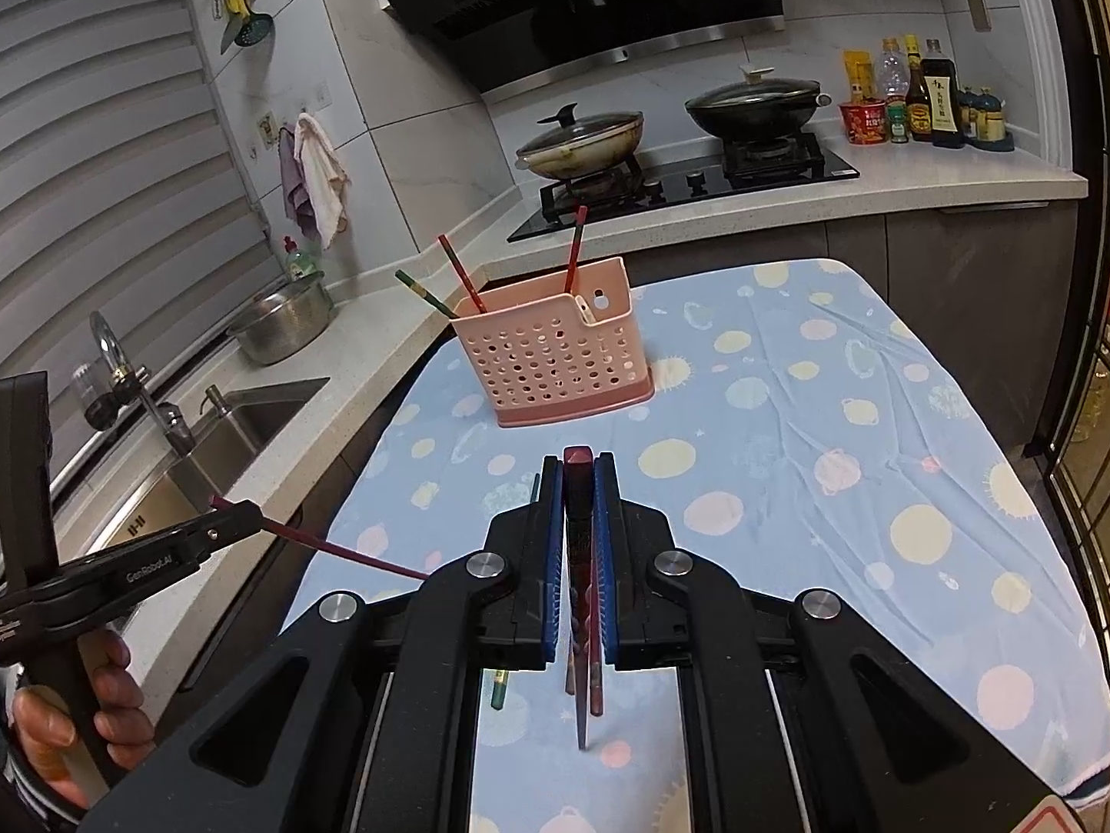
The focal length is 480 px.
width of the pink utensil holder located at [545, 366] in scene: 18.0 cm
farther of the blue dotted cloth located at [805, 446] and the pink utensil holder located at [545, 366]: The pink utensil holder
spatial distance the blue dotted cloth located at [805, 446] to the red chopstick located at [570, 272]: 29.0 cm
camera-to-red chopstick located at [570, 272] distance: 49.6 cm
